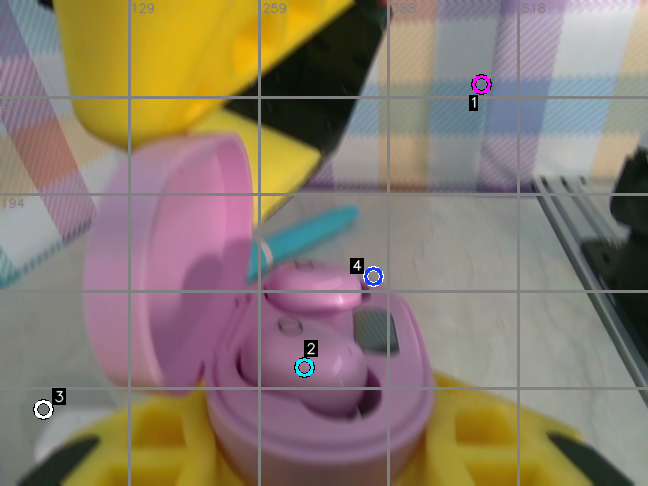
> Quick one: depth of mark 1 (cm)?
about 62.9 cm
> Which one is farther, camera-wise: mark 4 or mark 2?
mark 4
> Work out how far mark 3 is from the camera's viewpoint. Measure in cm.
about 34.6 cm
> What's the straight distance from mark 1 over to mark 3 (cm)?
about 70.2 cm
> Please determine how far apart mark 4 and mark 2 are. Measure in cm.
about 42.2 cm
